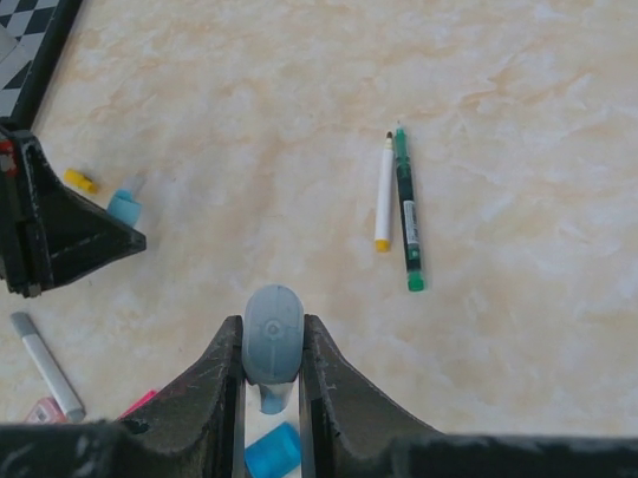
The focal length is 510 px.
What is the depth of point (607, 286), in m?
0.278
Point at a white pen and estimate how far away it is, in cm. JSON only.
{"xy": [383, 220], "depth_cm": 33.3}
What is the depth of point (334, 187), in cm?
36.6
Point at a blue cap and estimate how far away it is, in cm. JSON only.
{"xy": [274, 452], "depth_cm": 30.1}
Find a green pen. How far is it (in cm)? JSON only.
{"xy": [403, 169], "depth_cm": 34.0}
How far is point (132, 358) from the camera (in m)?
0.383
